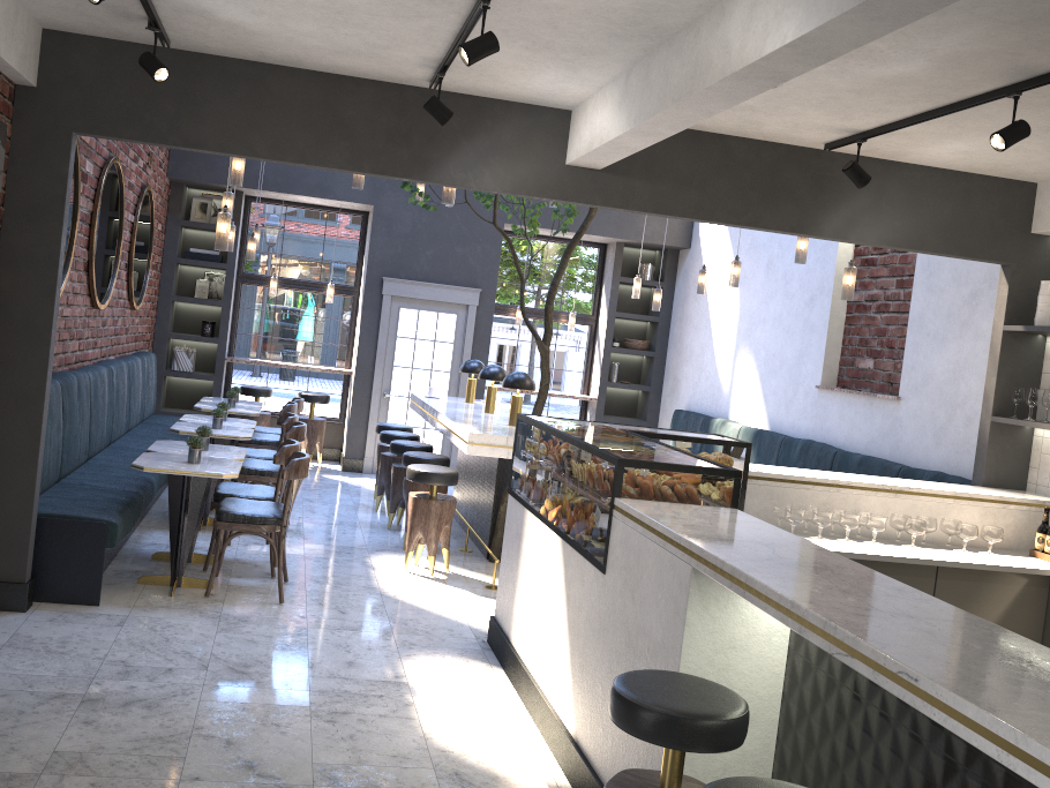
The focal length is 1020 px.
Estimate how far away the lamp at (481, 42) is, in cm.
387.7
